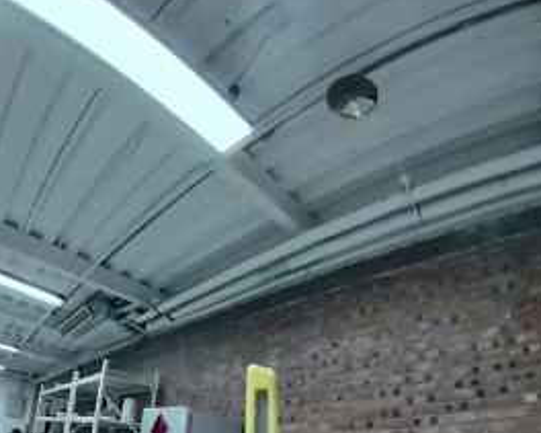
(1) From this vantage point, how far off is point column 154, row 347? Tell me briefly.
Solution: Around 302 cm.
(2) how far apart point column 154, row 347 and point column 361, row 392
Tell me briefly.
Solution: Best guess: 241 cm.
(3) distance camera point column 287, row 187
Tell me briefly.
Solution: It's roughly 208 cm from the lens.
